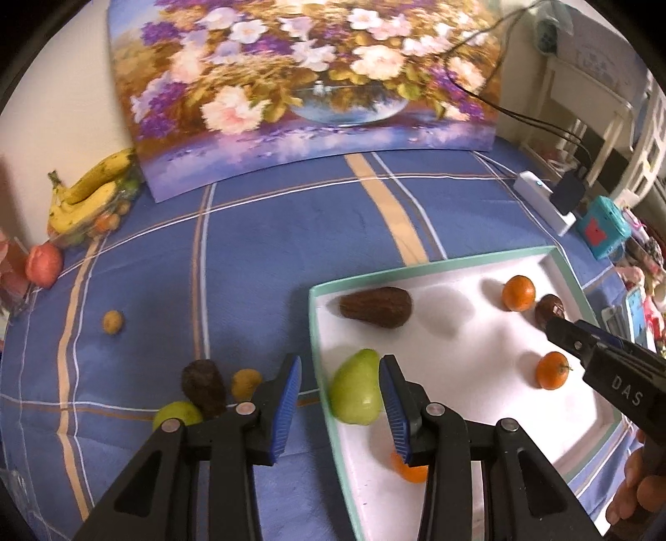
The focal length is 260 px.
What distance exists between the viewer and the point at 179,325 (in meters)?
0.204

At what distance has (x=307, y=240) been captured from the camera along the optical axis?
0.247 meters

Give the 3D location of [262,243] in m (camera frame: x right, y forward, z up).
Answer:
(-0.075, 0.247, 0.050)

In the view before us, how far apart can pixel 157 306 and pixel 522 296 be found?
0.352 m

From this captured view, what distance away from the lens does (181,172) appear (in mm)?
282

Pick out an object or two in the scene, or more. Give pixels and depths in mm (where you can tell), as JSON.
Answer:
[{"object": "red fruit", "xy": [43, 264]}, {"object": "dark fruit", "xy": [203, 387], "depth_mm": 152}, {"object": "wrinkled brown fruit", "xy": [548, 309], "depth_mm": 184}, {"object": "green fruit", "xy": [356, 393], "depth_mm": 147}, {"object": "dark brown avocado", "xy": [376, 307], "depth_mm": 189}]

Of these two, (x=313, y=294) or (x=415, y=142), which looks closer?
(x=313, y=294)

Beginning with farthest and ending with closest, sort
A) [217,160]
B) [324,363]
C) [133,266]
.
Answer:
[217,160]
[133,266]
[324,363]

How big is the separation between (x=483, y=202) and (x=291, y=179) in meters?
0.258

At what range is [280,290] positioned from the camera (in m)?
0.222

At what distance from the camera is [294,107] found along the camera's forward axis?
0.266 m

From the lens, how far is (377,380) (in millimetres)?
155

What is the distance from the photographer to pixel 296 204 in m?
0.275

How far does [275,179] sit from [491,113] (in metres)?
0.395

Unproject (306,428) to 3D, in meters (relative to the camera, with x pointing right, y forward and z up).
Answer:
(-0.022, 0.167, -0.099)

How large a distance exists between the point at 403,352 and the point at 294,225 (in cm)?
16.5

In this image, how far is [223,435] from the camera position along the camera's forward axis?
0.199 feet

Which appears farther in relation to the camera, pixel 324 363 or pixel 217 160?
pixel 217 160
